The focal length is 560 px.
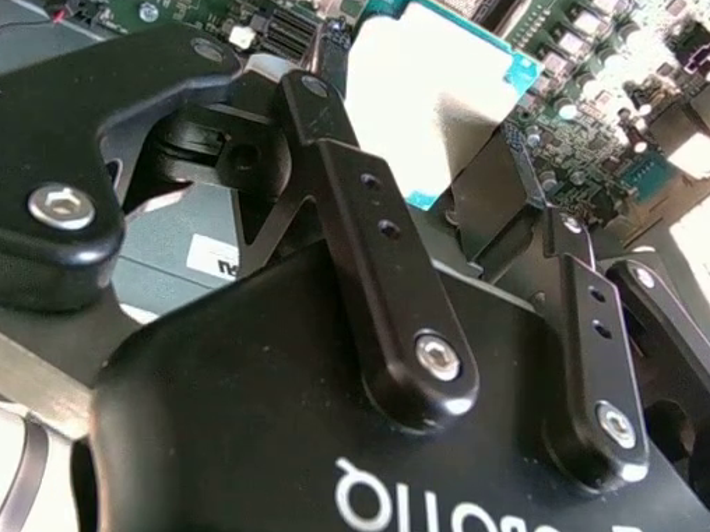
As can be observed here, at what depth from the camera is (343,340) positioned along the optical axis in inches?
2.57

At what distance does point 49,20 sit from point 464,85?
0.200m

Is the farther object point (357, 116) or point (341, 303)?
point (357, 116)

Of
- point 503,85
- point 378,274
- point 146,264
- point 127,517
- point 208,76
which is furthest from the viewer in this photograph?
point 146,264

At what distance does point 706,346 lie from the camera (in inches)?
3.97

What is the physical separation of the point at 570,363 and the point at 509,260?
0.047m

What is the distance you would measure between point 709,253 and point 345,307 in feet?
0.817

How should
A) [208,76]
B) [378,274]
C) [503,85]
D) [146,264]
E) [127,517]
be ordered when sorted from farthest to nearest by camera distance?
[146,264]
[503,85]
[208,76]
[378,274]
[127,517]

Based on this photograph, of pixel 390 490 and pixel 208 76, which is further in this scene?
pixel 208 76

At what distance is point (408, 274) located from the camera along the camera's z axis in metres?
0.070

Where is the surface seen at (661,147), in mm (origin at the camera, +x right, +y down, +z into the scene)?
(147, -57, 266)

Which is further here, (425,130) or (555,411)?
(425,130)

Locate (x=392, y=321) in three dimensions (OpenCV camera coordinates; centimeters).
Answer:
(0.4, 0.6, 6.2)

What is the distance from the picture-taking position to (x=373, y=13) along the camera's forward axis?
12.3 centimetres

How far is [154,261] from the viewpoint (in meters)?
0.187

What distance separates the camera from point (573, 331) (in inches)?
3.11

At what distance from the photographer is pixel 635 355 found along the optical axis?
0.105 metres

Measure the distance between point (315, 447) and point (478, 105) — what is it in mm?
102

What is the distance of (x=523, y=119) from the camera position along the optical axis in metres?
0.278

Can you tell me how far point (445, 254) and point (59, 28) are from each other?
204mm

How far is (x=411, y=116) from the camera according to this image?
13.3cm

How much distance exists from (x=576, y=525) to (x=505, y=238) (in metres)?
0.071

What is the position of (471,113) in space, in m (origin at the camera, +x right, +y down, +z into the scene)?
(0.028, -0.036, 0.134)
